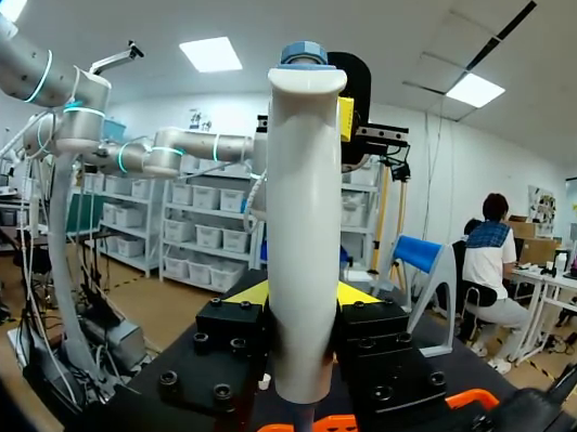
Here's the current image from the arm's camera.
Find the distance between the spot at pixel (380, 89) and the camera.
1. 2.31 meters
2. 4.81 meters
1.
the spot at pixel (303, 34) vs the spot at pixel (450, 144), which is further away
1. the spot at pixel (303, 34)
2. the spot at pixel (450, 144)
2.
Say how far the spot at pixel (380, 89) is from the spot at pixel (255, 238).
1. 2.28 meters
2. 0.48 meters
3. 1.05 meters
1.
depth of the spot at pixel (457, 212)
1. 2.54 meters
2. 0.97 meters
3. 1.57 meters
1.
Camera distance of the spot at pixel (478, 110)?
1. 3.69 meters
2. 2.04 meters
2.
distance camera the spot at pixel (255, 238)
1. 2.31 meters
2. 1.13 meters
1.
